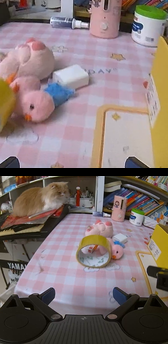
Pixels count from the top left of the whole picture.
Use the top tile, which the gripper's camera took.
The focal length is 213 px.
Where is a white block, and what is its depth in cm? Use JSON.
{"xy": [70, 76], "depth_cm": 36.7}
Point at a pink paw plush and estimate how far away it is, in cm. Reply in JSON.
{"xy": [29, 59], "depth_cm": 34.5}
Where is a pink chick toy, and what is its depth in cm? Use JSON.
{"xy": [36, 104], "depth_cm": 29.0}
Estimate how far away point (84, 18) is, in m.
0.64
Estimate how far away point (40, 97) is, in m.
0.29
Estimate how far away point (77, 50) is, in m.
0.50
